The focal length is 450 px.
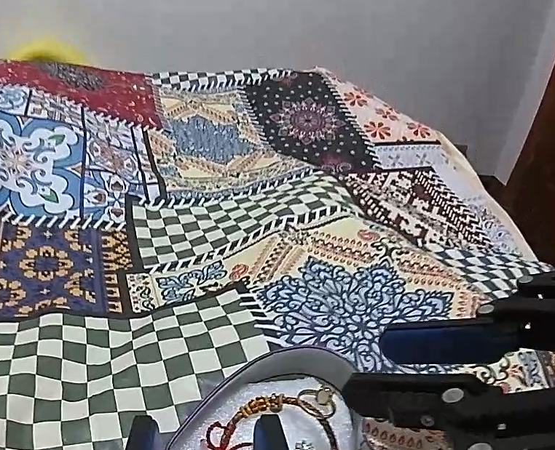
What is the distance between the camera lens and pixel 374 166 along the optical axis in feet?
2.025

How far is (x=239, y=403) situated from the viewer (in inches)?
7.51

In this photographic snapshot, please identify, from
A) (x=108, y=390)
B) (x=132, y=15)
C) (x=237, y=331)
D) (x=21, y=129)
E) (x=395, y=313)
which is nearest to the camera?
(x=108, y=390)

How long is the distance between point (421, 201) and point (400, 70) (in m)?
1.197

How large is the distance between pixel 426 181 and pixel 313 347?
0.467 metres

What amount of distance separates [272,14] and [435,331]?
4.377 ft

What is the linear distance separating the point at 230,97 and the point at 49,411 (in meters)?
0.586

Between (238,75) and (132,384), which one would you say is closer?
(132,384)

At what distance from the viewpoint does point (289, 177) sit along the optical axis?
0.478 m

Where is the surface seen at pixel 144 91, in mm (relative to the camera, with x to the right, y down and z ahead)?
(-189, -207, 632)

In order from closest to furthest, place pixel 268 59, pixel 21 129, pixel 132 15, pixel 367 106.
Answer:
pixel 21 129 → pixel 367 106 → pixel 132 15 → pixel 268 59

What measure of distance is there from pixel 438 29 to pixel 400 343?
5.553 feet

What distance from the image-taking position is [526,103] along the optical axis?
6.291 feet

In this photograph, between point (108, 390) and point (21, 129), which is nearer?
point (108, 390)

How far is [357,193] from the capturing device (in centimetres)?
44.3

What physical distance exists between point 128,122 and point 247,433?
44.9 cm

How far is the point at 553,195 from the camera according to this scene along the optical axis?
70.97 inches

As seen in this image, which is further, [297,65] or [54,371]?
[297,65]

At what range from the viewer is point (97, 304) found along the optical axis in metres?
0.279

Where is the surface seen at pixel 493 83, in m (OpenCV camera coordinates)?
(0.985, -0.680, 1.803)

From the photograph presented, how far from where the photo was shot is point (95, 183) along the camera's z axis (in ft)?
1.304

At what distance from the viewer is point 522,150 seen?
1.974 metres

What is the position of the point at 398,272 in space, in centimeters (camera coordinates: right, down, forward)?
(8.8, 3.2, 31.9)
